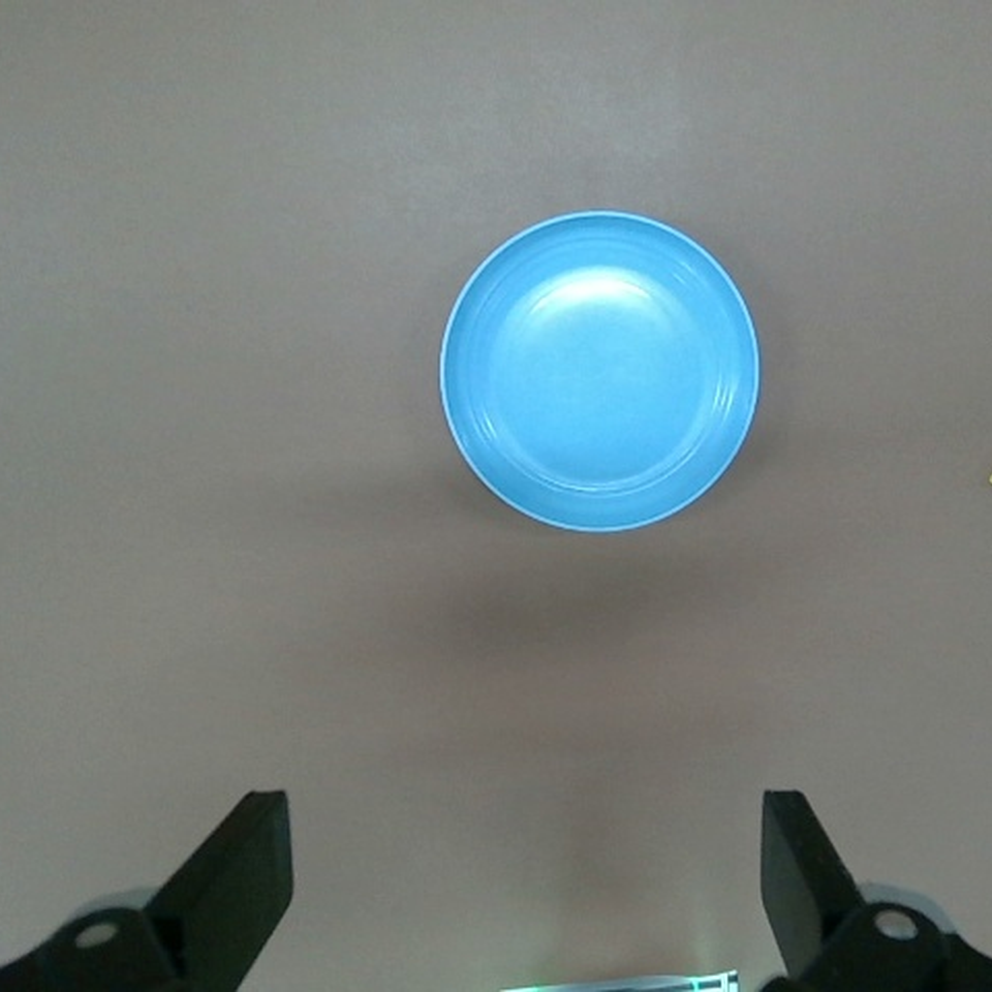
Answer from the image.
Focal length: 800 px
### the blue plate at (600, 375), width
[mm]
Approximately 198 millimeters.

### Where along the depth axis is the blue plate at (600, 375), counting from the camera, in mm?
515 millimeters or so.

